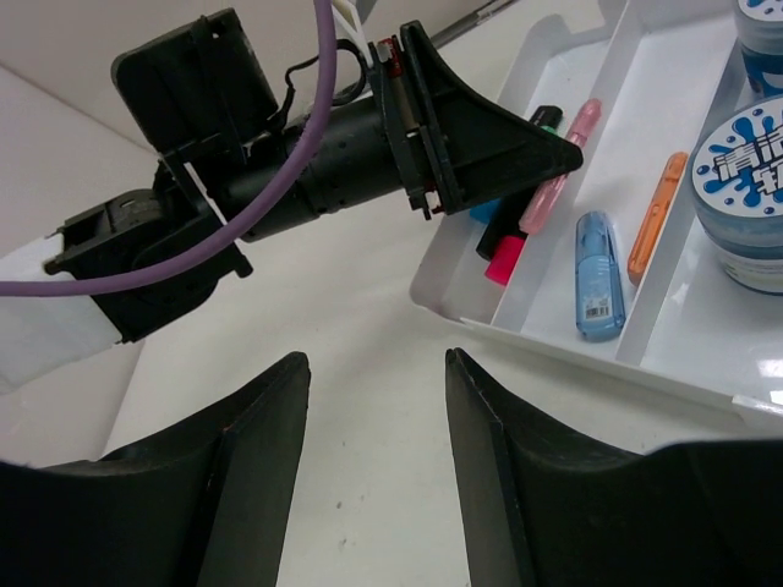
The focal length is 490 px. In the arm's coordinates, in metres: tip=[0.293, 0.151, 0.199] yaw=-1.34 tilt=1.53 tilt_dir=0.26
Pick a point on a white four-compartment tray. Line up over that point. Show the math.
White four-compartment tray: at (702, 336)
Going straight down, the gripper lands at: (604, 480)
Error right in the picture ≈ 0.071 m
Error up in the picture ≈ 0.058 m
Picture right, in the arm's axes = (cos(yaw), sin(yaw)) = (cos(-1.34), sin(-1.34)) = (0.229, -0.973)
Picture up, in the arm's axes = (-sin(yaw), cos(yaw)) = (0.973, 0.229)
Move = error right · picture right + error up · picture up = 0.071 · (0.229, -0.973) + 0.058 · (0.973, 0.229) = (0.073, -0.056) m
New position = tip + move = (0.293, 0.151) + (0.073, -0.056) = (0.366, 0.095) m
Length of the move = √(0.073² + (-0.056)²) = 0.092 m
Already lined up (within 0.02 m)? 0.092 ≥ 0.02, so no
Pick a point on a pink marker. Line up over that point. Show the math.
Pink marker: at (534, 219)
Going straight down, the gripper lands at: (604, 480)
Error right in the picture ≈ 0.019 m (measured parallel to the ground, though from here the point appears left of the landing spot)
Error up in the picture ≈ 0.135 m
Picture right, in the arm's axes = (cos(yaw), sin(yaw)) = (cos(-1.34), sin(-1.34)) = (0.229, -0.973)
Picture up, in the arm's axes = (-sin(yaw), cos(yaw)) = (0.973, 0.229)
Move = error right · picture right + error up · picture up = 0.019 · (0.229, -0.973) + 0.135 · (0.973, 0.229) = (0.136, 0.012) m
New position = tip + move = (0.293, 0.151) + (0.136, 0.012) = (0.429, 0.163) m
Length of the move = √(0.136² + 0.012²) = 0.137 m
Already lined up (within 0.02 m)? 0.137 ≥ 0.02, so no
